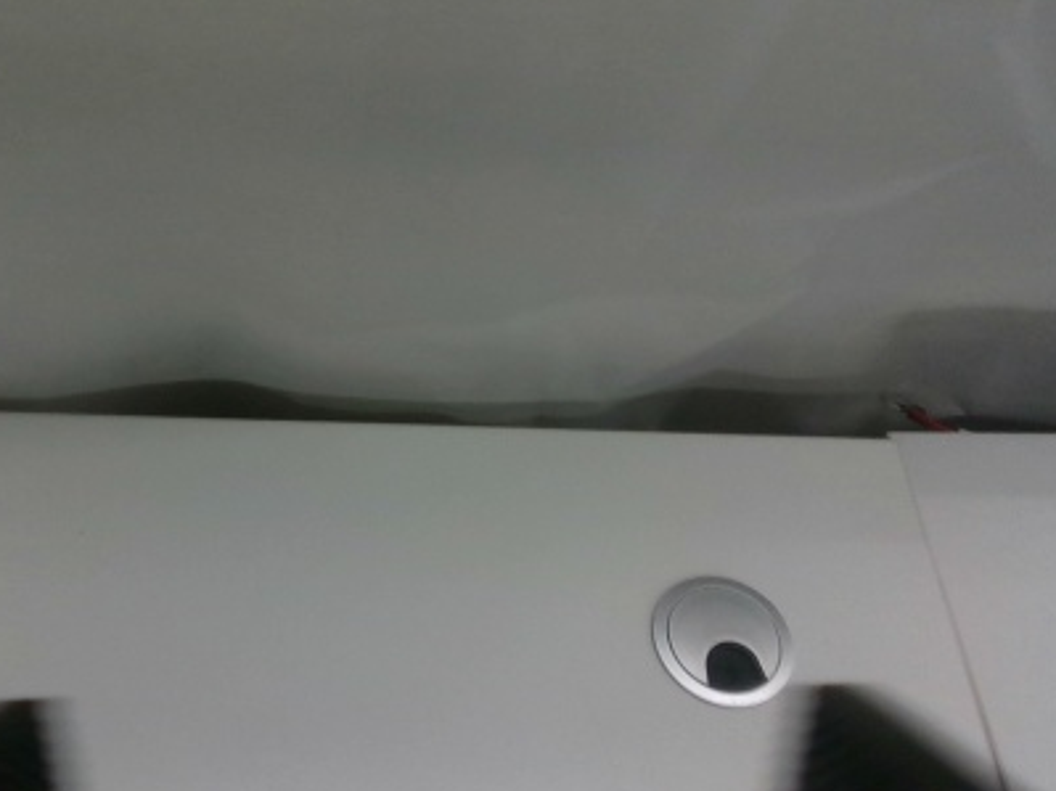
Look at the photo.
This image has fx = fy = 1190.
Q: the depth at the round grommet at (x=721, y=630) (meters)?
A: It's about 0.474 m away.
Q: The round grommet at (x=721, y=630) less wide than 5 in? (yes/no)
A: Yes
